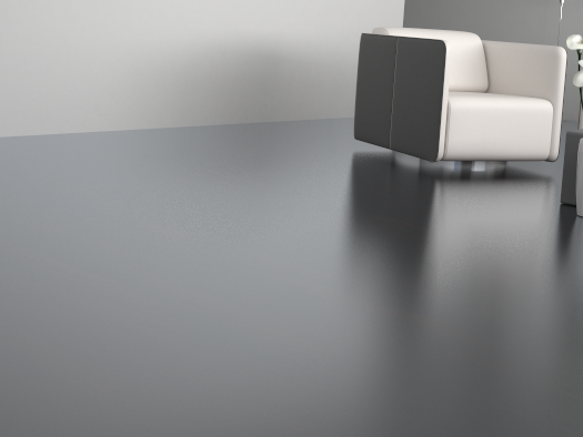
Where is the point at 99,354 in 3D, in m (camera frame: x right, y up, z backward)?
(-0.40, -0.28, -2.07)

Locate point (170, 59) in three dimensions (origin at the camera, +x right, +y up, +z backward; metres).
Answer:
(-0.74, 0.97, -5.88)

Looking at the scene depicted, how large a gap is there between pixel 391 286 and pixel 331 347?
1.88 ft

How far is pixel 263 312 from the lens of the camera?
2.44 meters

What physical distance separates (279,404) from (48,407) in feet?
1.39

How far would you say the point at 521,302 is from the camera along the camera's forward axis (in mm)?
2699

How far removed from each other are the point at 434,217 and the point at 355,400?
190 cm

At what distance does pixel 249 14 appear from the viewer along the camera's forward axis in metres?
6.33

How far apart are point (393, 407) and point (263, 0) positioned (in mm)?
4855

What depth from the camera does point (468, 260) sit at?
10.3 feet

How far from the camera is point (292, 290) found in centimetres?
265

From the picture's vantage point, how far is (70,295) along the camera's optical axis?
2459mm

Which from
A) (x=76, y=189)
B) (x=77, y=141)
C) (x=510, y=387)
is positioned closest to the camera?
(x=510, y=387)

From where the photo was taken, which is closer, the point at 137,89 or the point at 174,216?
the point at 174,216

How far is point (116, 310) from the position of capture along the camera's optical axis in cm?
237

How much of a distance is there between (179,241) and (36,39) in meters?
2.49

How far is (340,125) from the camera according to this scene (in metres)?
6.73

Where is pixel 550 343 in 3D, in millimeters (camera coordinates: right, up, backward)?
(605, -287, -2372)

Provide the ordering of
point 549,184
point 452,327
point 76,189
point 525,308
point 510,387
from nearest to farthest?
point 510,387
point 452,327
point 525,308
point 76,189
point 549,184

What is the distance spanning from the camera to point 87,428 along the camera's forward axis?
172cm

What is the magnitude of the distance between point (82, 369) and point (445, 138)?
321 centimetres

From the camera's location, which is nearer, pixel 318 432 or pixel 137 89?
pixel 318 432

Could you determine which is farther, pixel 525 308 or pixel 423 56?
pixel 423 56
